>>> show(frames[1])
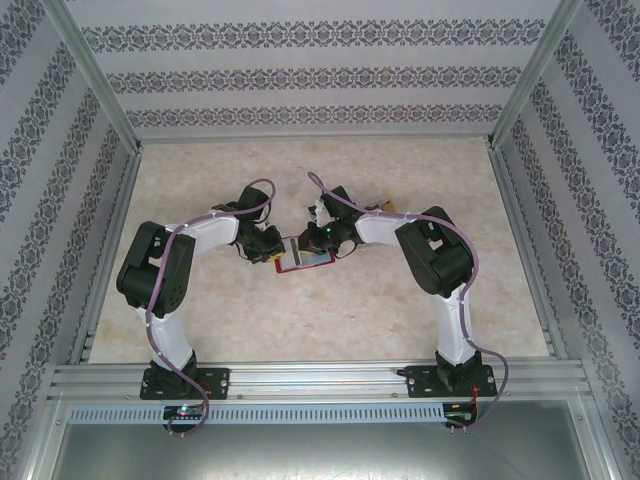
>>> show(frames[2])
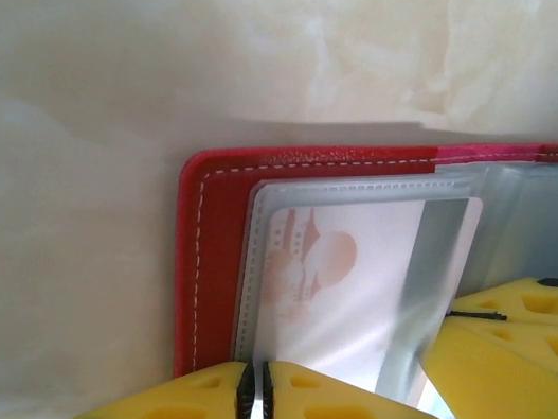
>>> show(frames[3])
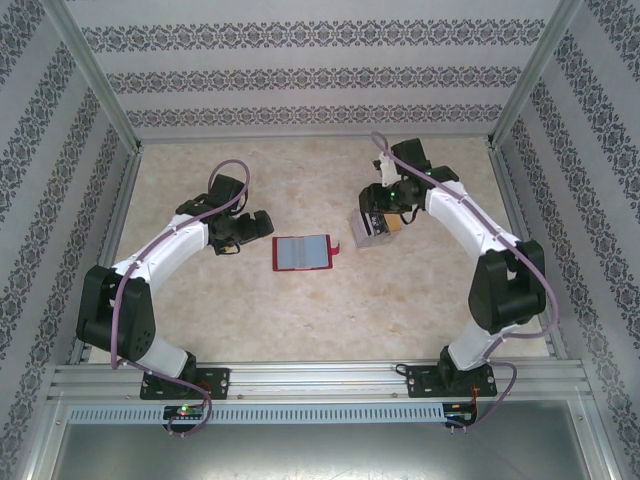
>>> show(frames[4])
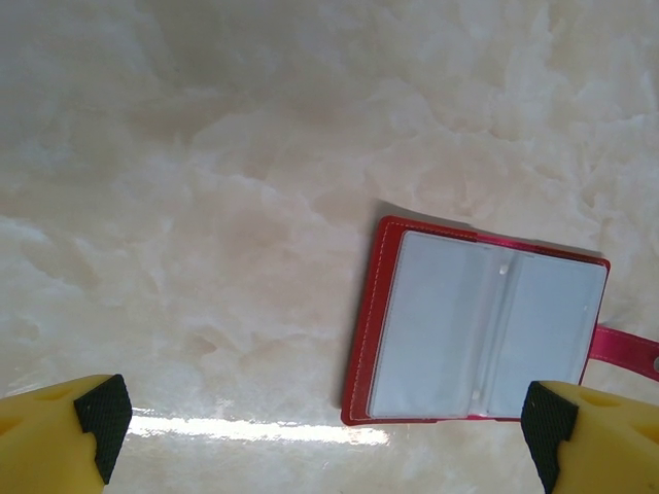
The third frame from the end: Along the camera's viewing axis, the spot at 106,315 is 3.0 inches out.
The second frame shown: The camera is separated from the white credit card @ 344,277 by 3.7 inches.
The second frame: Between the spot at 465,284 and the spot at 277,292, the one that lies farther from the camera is the spot at 465,284.
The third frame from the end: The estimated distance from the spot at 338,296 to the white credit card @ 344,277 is 0.2 inches.
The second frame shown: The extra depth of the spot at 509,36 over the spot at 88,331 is 0.9 inches.
